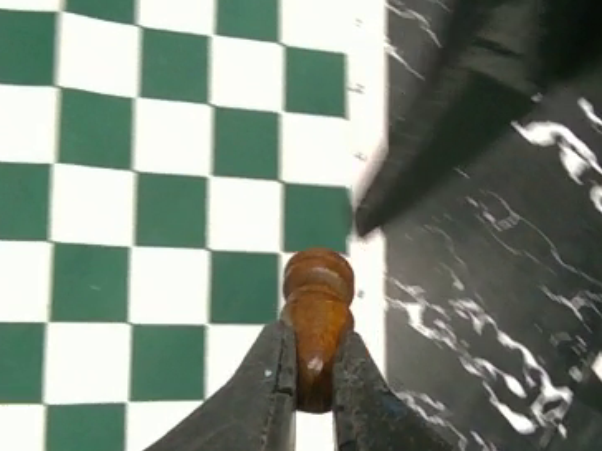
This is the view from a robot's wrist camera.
camera range to the surface at <363, 410>	0.095m
the surface at <541, 151> camera range	0.423m
straight-line distance the surface at <371, 185> to the surface at <541, 151>	0.271m
